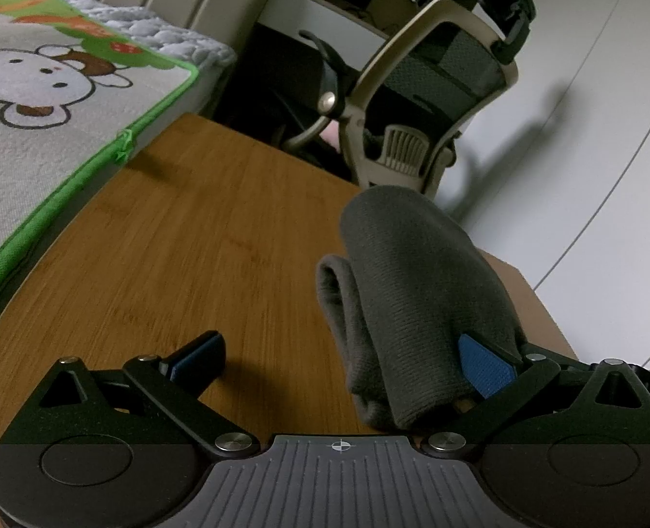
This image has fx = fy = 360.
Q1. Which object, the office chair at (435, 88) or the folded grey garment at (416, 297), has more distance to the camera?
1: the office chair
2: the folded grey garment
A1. 1

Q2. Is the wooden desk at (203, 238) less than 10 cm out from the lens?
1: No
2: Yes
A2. 1

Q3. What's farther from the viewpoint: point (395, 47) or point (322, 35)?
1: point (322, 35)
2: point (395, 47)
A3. 1

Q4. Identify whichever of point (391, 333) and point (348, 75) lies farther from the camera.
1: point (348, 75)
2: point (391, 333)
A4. 1

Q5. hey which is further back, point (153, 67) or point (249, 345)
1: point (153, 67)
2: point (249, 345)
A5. 1

